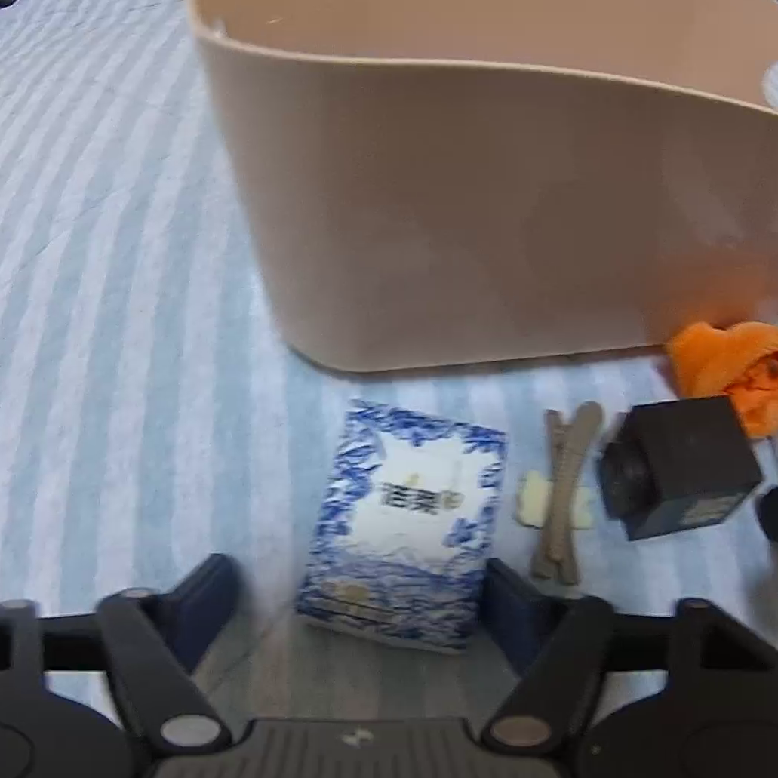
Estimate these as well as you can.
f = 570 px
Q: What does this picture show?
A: A black gripper is over a blue-and-white patterned packet on a striped cloth, with a beige bin, a black cube-shaped object, a brown stick-like object and something orange nearby.
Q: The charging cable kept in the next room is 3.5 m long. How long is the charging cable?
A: The charging cable is 3.5 m long.
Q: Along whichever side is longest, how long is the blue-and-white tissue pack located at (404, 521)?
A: 6.4 cm.
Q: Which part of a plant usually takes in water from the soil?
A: The roots usually take in water from the soil.
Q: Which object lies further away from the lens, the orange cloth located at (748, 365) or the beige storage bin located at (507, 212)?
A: The orange cloth.
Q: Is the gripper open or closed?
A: It is open.
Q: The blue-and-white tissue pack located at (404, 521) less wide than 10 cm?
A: Yes.
